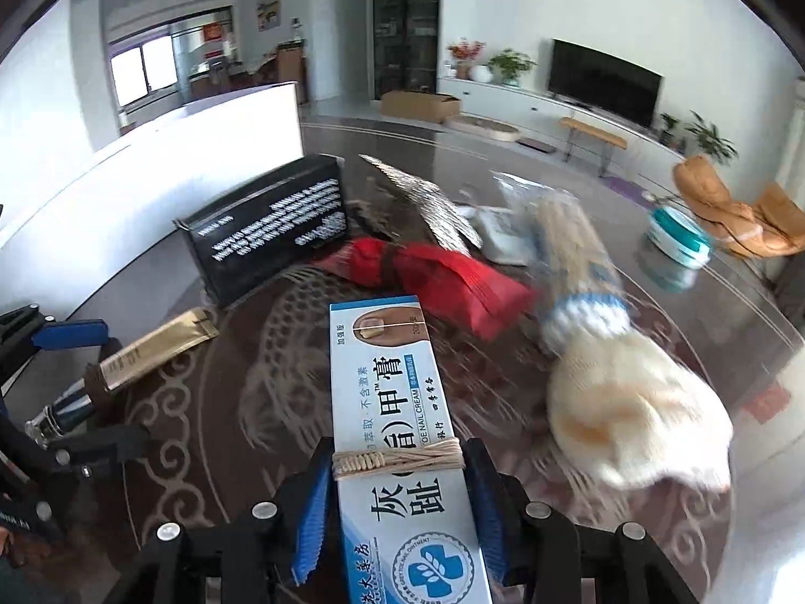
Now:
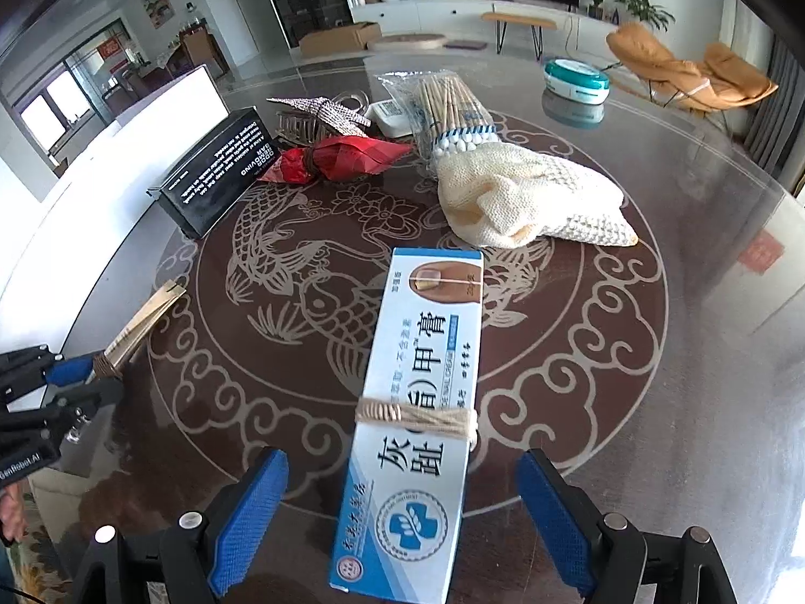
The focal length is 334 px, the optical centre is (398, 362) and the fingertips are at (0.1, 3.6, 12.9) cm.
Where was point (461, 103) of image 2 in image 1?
[591, 250]
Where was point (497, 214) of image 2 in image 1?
[629, 455]
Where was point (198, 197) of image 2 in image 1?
[234, 257]
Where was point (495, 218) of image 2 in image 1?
[623, 458]
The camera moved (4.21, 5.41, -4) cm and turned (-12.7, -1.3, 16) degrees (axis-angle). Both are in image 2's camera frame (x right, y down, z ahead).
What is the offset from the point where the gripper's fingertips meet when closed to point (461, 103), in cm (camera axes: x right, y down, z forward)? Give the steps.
Same point in image 1: (591, 250)
Lens distortion: too large to triangulate
Estimated depth ≈ 18.0 cm
Right of the camera ≈ 4.5 cm
Down from the camera ≈ -18.3 cm
Offset = (right, down, depth) - fingertips = (4.5, -18.3, 18.0) - (0.1, 3.6, 12.9) = (4.4, -21.9, 5.1) cm
Between the fingers? no
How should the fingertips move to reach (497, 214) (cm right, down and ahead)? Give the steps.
Same point in image 1: (629, 455)
Lens distortion: too large to triangulate
Estimated depth ≈ 12.9 cm
Right of the camera ≈ 4.3 cm
Down from the camera ≈ -6.4 cm
Offset = (right, down, depth) - fingertips = (4.3, -6.4, 12.9) - (0.1, 3.6, 12.9) = (4.2, -10.0, 0.0) cm
Between the fingers? no
